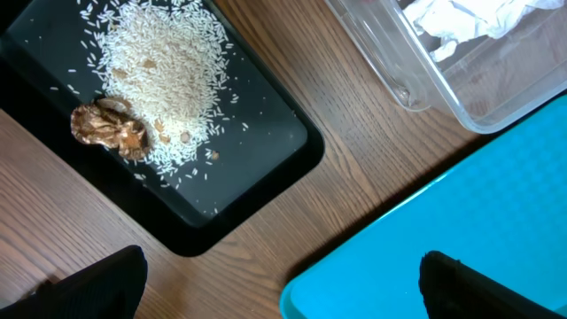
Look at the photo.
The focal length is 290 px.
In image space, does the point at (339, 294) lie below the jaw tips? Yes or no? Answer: Yes.
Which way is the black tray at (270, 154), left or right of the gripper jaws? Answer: Left.
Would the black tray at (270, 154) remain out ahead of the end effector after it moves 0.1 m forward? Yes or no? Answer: Yes.
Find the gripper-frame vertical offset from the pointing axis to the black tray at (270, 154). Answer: 0.052 m down.
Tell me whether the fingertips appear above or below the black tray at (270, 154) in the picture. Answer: Below.
